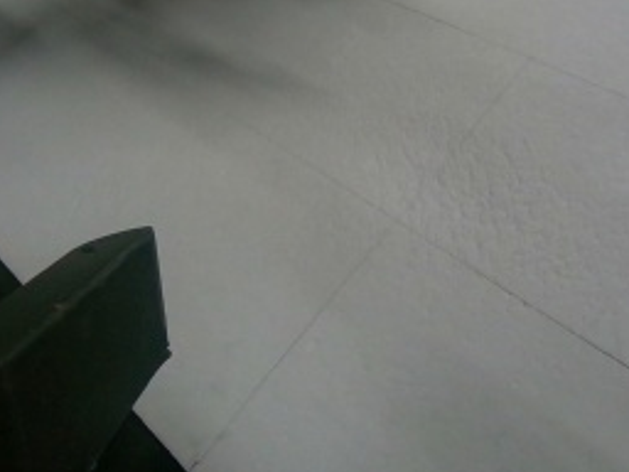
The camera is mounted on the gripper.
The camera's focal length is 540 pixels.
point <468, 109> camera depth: 211 millimetres
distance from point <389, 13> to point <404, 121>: 65 millimetres
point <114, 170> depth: 249 millimetres
